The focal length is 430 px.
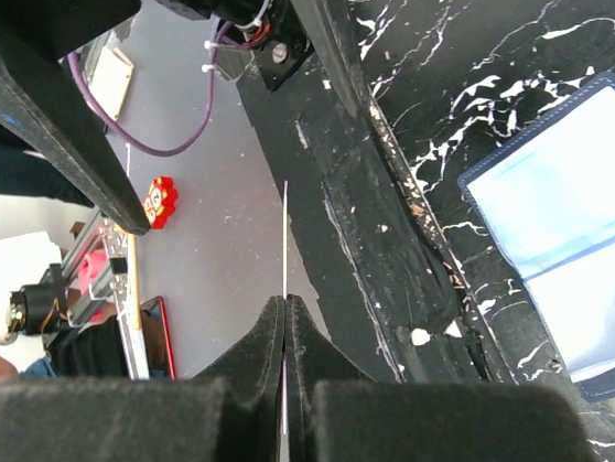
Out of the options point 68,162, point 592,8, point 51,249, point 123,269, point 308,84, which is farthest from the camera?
point 51,249

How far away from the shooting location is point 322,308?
1.324ft

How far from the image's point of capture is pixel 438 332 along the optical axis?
0.324 meters

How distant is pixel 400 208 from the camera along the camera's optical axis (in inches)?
13.83

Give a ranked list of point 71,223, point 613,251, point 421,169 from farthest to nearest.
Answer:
point 71,223
point 421,169
point 613,251

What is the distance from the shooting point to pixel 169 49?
620 mm

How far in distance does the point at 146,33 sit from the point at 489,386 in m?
0.766

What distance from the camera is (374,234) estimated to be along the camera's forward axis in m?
0.368

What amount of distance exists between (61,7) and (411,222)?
26.8 cm

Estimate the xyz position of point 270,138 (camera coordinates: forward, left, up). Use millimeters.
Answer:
(459, 39, 97)

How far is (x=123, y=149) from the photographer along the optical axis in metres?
0.728

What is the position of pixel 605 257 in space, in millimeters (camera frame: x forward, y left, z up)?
(243, -165, -15)

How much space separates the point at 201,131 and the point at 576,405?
0.448m

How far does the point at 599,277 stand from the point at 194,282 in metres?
0.450

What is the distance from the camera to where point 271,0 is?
441mm

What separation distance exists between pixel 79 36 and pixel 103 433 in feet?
0.550

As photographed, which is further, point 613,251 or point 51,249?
point 51,249

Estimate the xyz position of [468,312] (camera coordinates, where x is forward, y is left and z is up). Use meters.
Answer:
(0.308, -0.114, -0.058)

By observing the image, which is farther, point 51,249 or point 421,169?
point 51,249

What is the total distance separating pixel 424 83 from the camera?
0.335 meters

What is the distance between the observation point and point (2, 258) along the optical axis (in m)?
1.626

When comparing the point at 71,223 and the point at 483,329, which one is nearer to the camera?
the point at 483,329

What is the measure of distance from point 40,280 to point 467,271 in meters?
0.919
